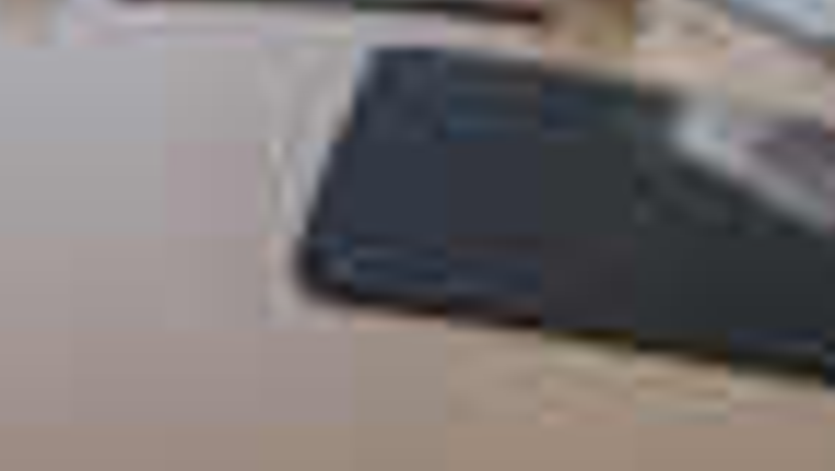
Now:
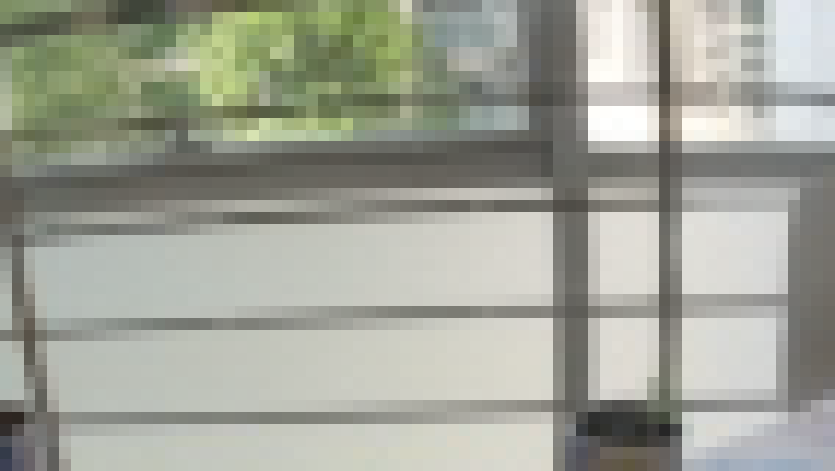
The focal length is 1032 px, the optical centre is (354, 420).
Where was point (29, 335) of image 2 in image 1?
out of view
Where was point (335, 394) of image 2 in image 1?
out of view
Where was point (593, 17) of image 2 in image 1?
out of view
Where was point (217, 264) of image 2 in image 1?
out of view
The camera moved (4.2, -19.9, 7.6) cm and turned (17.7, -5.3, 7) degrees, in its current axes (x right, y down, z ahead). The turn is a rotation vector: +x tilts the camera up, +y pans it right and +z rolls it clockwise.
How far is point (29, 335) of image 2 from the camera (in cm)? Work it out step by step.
Same point in image 1: out of view, so can't triangulate
Depth ≈ 211.9 cm
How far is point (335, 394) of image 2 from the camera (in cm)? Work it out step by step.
Same point in image 1: out of view, so can't triangulate
Depth ≈ 212.2 cm
